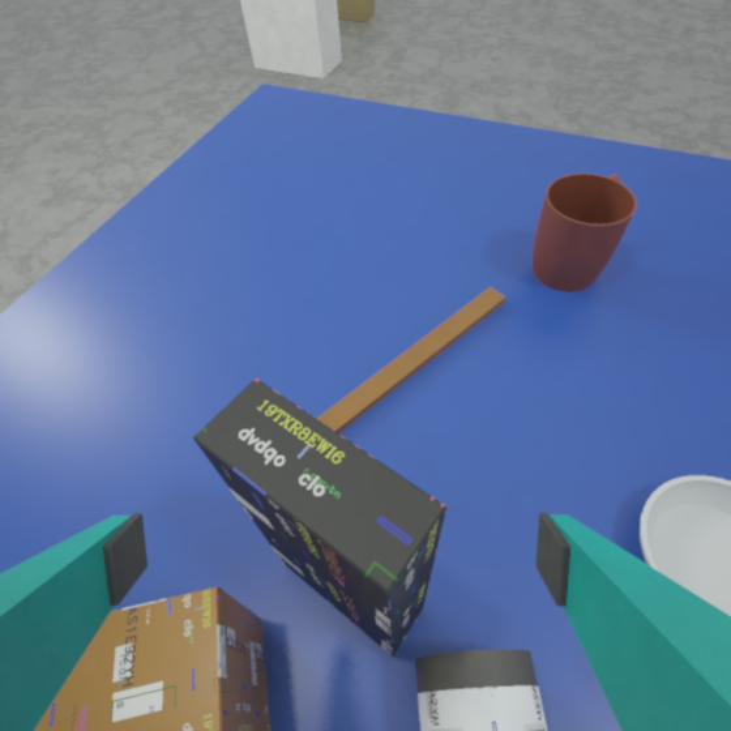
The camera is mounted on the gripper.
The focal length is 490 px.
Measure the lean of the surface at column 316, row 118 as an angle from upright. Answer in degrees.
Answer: 90
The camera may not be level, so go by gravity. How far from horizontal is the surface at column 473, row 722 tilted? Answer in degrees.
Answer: 15
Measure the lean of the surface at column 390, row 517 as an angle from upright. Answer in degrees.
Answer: 90
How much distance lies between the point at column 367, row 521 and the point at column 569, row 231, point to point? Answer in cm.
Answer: 32.8
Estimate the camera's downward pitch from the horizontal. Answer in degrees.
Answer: 54
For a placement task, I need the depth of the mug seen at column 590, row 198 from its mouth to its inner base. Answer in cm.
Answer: 7.4
